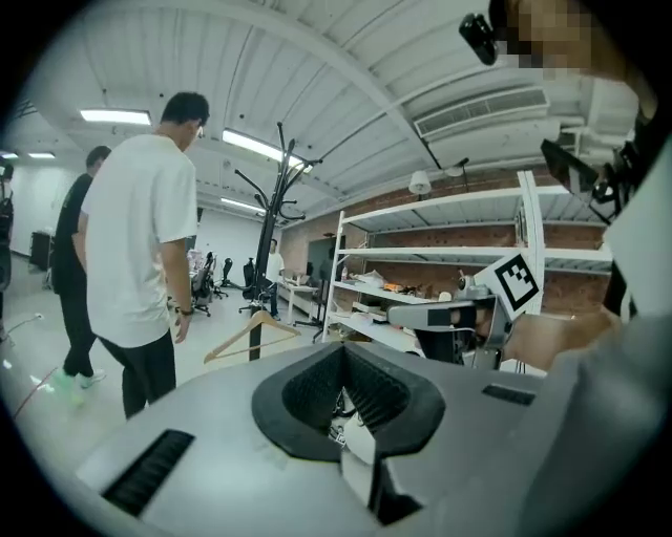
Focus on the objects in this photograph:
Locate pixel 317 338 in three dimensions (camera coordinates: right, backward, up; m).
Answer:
(-0.337, -2.425, -1.169)

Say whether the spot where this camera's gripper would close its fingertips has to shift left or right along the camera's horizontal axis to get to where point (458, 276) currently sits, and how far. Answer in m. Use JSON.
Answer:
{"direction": "right", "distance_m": 1.269}

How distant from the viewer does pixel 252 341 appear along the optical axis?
22.52 inches

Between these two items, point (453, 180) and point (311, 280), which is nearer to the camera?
point (453, 180)

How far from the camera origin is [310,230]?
4114 millimetres

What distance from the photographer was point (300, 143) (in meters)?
1.877

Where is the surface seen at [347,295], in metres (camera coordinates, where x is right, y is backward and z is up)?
(0.146, -2.671, -0.495)

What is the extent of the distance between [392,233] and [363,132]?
138.1cm

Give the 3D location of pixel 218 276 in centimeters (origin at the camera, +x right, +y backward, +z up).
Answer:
(-217.4, -248.8, -18.3)

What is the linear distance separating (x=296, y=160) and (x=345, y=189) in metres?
1.511

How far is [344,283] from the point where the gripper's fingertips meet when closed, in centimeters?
178.2

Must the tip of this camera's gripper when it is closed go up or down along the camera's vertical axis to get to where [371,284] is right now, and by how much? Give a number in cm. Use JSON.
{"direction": "down", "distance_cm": 16.2}

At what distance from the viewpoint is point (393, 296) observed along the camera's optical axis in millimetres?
1368

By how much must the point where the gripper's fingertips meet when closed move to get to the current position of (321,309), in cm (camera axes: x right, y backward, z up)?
(-32.8, -286.8, -78.8)

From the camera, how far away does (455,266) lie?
1496mm

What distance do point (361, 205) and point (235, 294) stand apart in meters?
4.272

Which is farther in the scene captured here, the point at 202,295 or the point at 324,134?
the point at 202,295

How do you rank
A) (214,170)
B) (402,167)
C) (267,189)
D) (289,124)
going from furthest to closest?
(267,189) > (214,170) > (402,167) > (289,124)

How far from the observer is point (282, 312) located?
3.516 metres

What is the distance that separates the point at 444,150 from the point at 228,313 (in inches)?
166.76

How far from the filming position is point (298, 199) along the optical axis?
12.806 feet

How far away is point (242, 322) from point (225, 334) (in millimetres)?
555

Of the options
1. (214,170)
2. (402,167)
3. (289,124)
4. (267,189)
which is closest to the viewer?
(289,124)

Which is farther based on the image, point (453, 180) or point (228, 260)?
point (228, 260)

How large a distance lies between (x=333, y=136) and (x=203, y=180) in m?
3.545

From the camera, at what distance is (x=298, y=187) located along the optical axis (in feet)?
10.593

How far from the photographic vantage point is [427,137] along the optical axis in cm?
122.8
